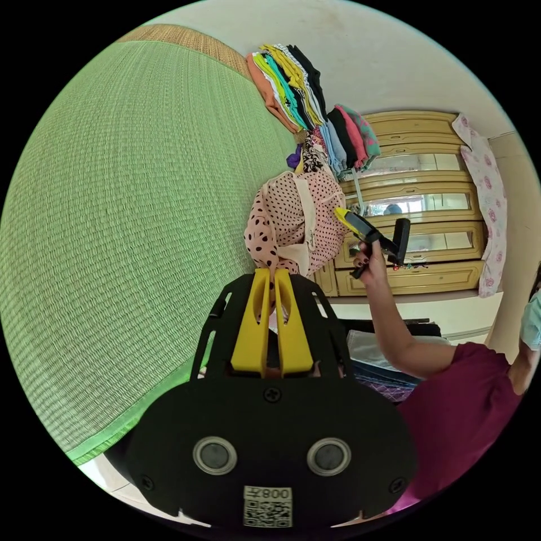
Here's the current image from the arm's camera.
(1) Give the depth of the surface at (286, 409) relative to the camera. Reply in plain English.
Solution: The camera is separated from the surface at (286, 409) by 43mm.
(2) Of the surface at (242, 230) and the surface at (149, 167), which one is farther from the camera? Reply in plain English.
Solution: Out of the surface at (149, 167) and the surface at (242, 230), the one further from the camera is the surface at (242, 230).
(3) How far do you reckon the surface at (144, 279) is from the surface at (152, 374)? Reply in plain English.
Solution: The straight-line distance between the surface at (144, 279) and the surface at (152, 374) is 206mm.
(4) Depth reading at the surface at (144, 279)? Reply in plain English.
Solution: The depth of the surface at (144, 279) is 264mm.
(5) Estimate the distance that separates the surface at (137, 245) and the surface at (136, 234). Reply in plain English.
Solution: As the crow flies, the surface at (137, 245) to the surface at (136, 234) is 25mm.
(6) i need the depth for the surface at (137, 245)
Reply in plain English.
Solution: From the lens, the surface at (137, 245) is about 254mm away.
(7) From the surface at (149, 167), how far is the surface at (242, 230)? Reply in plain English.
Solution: The direct distance between the surface at (149, 167) and the surface at (242, 230) works out to 338mm.
